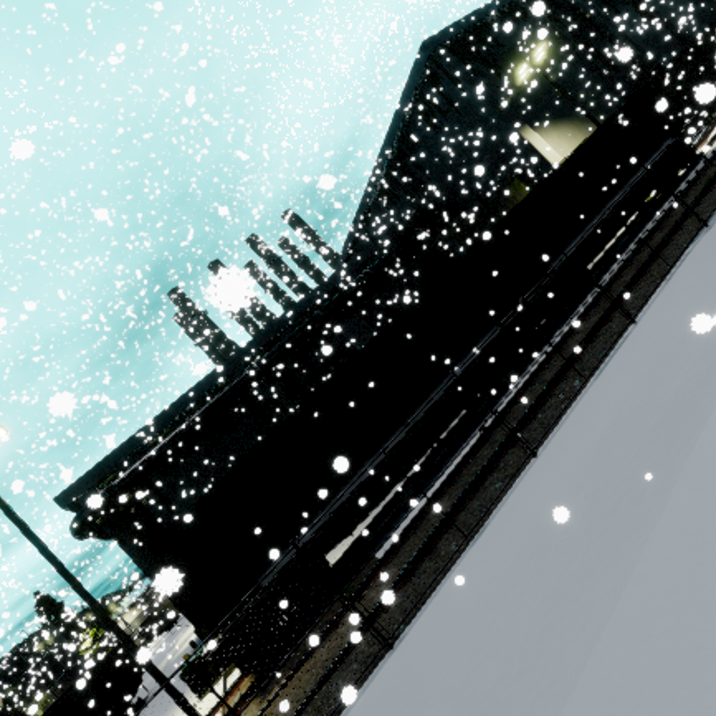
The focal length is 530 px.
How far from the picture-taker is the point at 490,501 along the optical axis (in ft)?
31.9

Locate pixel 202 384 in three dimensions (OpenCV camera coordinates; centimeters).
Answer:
(-883, 144, 3121)

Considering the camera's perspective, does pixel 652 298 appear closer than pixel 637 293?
Yes

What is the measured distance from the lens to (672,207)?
17.6m

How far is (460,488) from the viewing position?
11851 millimetres

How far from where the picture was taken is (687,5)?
40.0 meters

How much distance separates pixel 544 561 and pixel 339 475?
816 cm

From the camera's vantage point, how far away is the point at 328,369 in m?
32.5

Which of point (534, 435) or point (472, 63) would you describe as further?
point (472, 63)

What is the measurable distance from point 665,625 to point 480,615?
3.37 metres

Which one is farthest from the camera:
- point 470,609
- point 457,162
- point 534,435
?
point 457,162

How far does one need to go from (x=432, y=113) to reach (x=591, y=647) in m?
35.3

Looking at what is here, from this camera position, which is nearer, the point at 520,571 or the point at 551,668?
the point at 551,668

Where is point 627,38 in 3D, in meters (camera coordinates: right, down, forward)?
(18.10, -21.41, 33.43)

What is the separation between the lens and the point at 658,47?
37.2 m

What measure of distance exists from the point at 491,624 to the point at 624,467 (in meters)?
2.74

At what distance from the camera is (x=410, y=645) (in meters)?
7.90

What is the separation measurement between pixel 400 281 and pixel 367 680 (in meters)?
21.6

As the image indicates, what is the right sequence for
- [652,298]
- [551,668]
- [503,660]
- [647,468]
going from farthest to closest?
[652,298] → [647,468] → [503,660] → [551,668]

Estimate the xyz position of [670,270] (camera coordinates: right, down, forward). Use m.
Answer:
(7.60, -2.14, 12.28)

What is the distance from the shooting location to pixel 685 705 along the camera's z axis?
10.9 ft

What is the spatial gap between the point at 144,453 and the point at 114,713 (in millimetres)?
12001

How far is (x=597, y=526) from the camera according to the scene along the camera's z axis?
664cm
